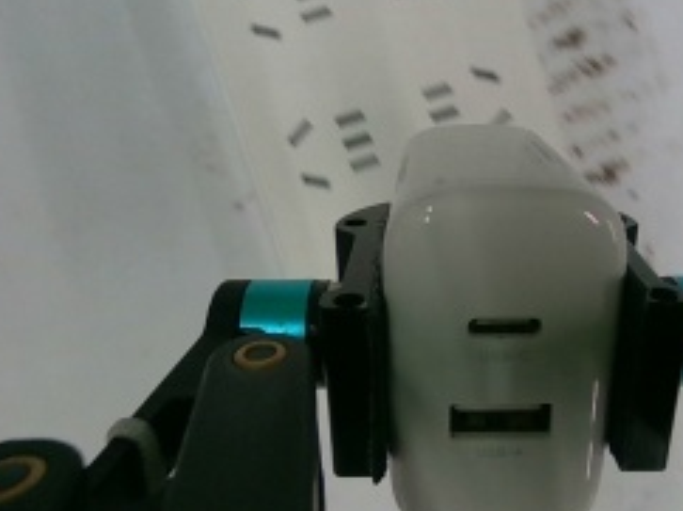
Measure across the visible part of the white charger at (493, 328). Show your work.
True size ≈ 3.1 cm
Edge pixels: (390, 328), (616, 328)
Apparent size = 616 - 390 = 226 px
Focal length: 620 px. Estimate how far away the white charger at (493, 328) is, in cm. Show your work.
Distance = focal length * true size / apparent size = 620 * 3.1 / 226 = 8.5 cm
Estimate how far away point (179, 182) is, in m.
0.193
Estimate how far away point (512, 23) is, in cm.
17.0
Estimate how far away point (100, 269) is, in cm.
19.3
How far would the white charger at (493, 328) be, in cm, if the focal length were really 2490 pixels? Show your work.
Distance = focal length * true size / apparent size = 2490 * 3.1 / 226 = 34.2 cm
